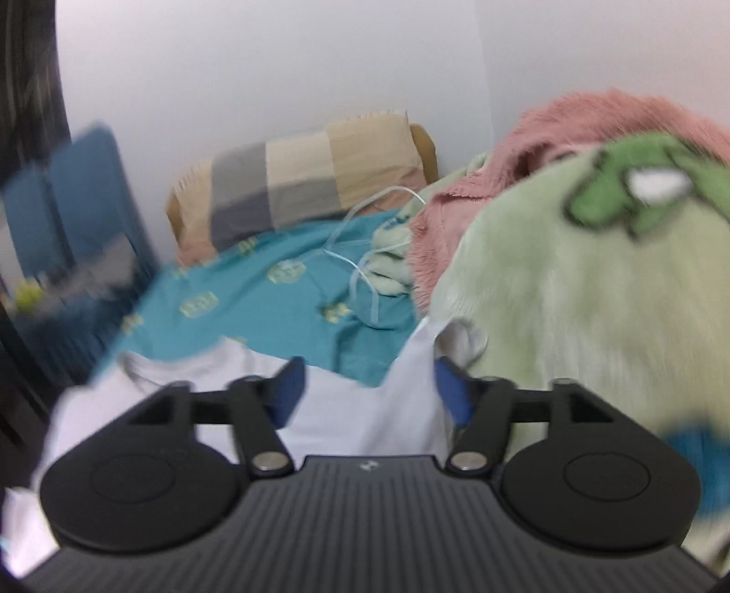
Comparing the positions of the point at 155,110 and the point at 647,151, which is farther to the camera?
the point at 155,110

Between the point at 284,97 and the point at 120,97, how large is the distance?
635 mm

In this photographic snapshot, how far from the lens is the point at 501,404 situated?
7.8 cm

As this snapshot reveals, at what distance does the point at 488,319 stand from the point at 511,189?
0.297 ft

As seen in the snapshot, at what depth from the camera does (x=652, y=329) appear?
3.87 inches

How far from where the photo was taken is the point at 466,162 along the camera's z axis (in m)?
1.108

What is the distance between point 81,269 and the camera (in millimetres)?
891

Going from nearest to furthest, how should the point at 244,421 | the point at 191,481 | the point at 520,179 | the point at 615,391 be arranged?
the point at 191,481 < the point at 244,421 < the point at 615,391 < the point at 520,179

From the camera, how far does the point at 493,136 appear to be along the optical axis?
3.544 feet

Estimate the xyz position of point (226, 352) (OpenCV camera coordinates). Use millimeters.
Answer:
(-188, 89, 408)

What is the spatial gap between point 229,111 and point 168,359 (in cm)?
82.6

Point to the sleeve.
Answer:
[411,365]

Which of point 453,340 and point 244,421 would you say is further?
point 453,340

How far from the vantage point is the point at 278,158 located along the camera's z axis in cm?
83.7

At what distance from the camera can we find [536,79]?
721 mm

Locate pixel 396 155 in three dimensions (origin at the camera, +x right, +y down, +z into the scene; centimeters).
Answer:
(6.8, -34.7, 86.9)

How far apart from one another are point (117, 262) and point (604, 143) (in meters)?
1.218

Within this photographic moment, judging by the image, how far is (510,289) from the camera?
0.191m
